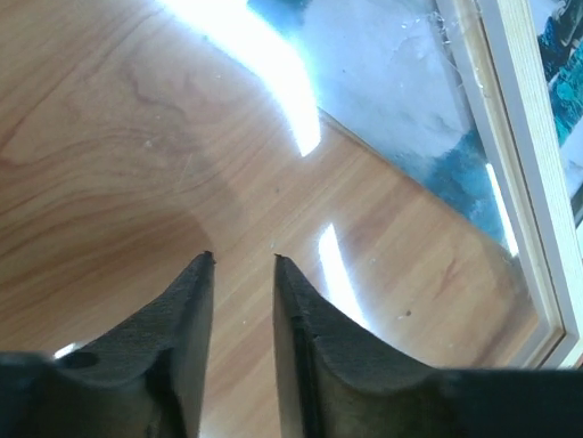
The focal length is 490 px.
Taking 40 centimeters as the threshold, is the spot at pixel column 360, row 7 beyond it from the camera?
No.

